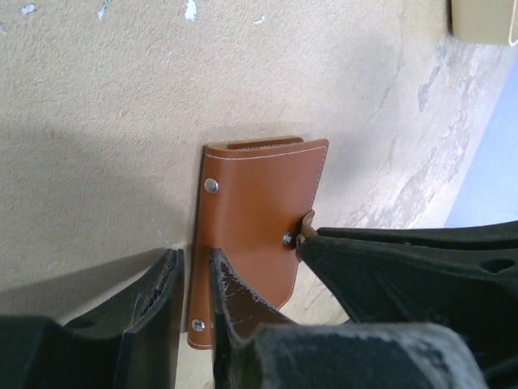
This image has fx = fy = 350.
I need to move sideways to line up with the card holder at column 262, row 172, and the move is 3 cm right.
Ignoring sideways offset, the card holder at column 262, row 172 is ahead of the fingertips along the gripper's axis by 3 cm.
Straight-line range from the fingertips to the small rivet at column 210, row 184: 3 cm.
